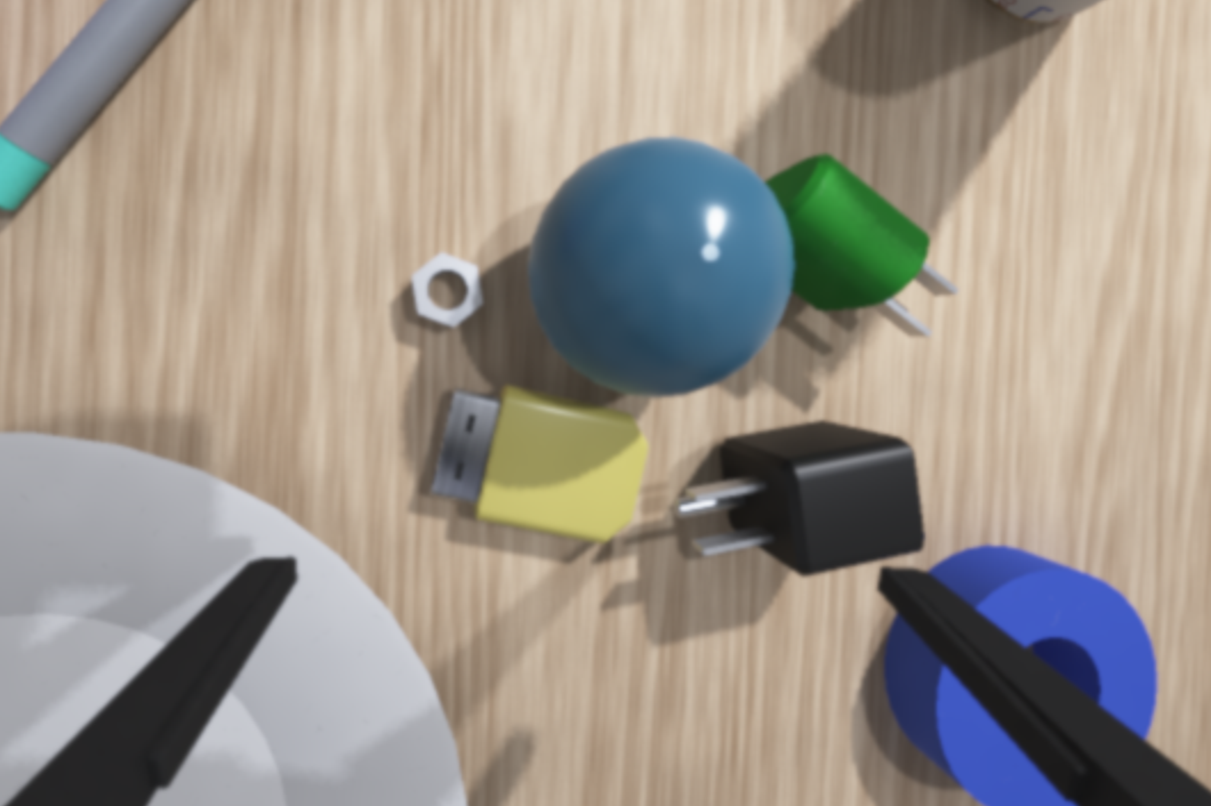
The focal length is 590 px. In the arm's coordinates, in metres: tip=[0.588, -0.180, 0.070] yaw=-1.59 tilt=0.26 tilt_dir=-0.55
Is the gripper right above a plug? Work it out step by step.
Plug: at (542, 462)
Spot straight below the gripper: (538, 489)
Offset right in the image ~ 0.001 m
Offset up in the image ~ 0.007 m
Image right, in the arm's axes = (cos(yaw), sin(yaw)) = (cos(-1.59), sin(-1.59)) = (-0.019, -1.000)
Image up, in the arm's axes = (-sin(yaw), cos(yaw)) = (1.000, -0.019)
Move = offset right * image right + offset up * image up = 0.001 * (-0.019, -1.000) + 0.007 * (1.000, -0.019) = (0.007, -0.001) m
Goal = tip + move = (0.588, -0.180) + (0.007, -0.001) = (0.595, -0.181) m
Distance to move = sqrt(0.007**2 + (-0.001)**2) = 0.007 m
Lined up (within 0.02 m)? 0.007 < 0.02, so yes
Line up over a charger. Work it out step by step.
Charger: at (814, 496)
Spot straight below the gripper: (538, 489)
Offset right in the image ~ 0.058 m
Offset up in the image ~ 0.004 m
Image right, in the arm's axes = (cos(yaw), sin(yaw)) = (cos(-1.59), sin(-1.59)) = (-0.019, -1.000)
Image up, in the arm's axes = (-sin(yaw), cos(yaw)) = (1.000, -0.019)
Move = offset right * image right + offset up * image up = 0.058 * (-0.019, -1.000) + 0.004 * (1.000, -0.019) = (0.003, -0.058) m
Goal = tip + move = (0.588, -0.180) + (0.003, -0.058) = (0.591, -0.238) m
Distance to move = sqrt(0.003**2 + (-0.058)**2) = 0.058 m
Lined up before moving (within 0.02 m)? 0.058 >= 0.02, so no
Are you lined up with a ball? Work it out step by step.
Ball: at (661, 268)
Spot straight below the gripper: (538, 489)
Offset right in the image ~ 0.015 m
Offset up in the image ~ 0.050 m
Image right, in the arm's axes = (cos(yaw), sin(yaw)) = (cos(-1.59), sin(-1.59)) = (-0.019, -1.000)
Image up, in the arm's axes = (-sin(yaw), cos(yaw)) = (1.000, -0.019)
Move = offset right * image right + offset up * image up = 0.015 * (-0.019, -1.000) + 0.050 * (1.000, -0.019) = (0.050, -0.016) m
Goal = tip + move = (0.588, -0.180) + (0.050, -0.016) = (0.638, -0.196) m
Distance to move = sqrt(0.050**2 + (-0.016)**2) = 0.052 m
Lined up (within 0.02 m)? 0.052 >= 0.02, so no
